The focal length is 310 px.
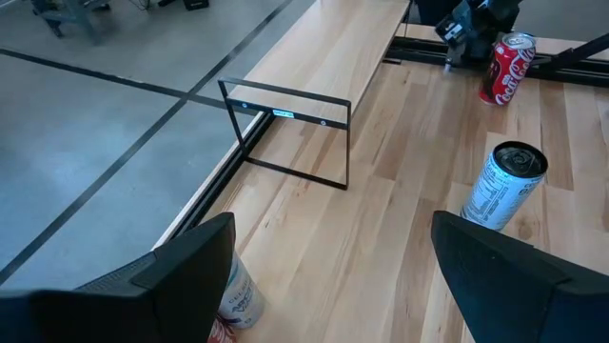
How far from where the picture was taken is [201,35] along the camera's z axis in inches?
108.36

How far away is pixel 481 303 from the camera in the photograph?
0.262ft

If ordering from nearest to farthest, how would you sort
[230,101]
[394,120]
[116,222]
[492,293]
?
1. [492,293]
2. [230,101]
3. [394,120]
4. [116,222]

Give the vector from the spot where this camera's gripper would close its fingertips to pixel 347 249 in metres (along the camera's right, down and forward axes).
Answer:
(0.050, 0.091, 0.345)

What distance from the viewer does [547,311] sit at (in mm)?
60

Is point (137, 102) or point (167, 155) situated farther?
point (137, 102)

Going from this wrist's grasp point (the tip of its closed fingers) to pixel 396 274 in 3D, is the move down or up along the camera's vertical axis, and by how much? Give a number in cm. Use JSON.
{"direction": "down", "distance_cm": 12.0}

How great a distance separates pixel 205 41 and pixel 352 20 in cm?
246.4

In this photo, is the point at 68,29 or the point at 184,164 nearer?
the point at 184,164

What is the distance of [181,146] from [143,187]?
0.331m

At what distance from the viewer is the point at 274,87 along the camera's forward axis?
448 millimetres

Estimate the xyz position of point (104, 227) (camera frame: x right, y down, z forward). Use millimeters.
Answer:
(-1015, 265, 1528)

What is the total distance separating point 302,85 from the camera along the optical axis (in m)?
0.473

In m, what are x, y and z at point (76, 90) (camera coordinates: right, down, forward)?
(-1.772, -0.647, 2.344)

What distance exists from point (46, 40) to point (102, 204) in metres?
2.426

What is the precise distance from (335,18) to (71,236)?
1637 millimetres

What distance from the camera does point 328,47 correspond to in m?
0.539

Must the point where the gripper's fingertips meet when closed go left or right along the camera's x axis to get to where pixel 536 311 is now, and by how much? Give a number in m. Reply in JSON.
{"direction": "right", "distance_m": 0.038}

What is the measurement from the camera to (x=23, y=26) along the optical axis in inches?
124.92

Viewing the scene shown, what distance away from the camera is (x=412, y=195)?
0.503 meters

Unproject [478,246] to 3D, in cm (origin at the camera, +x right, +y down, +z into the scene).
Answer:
(4.5, 1.9, 8.0)

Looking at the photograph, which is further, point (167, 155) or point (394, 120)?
point (167, 155)

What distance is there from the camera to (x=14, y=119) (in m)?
2.163

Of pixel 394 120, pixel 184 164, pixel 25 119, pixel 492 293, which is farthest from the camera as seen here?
pixel 25 119

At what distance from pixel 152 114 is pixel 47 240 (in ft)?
3.156

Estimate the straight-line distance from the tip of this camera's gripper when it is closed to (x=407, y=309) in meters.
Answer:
0.346

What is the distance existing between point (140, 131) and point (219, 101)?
0.543 metres
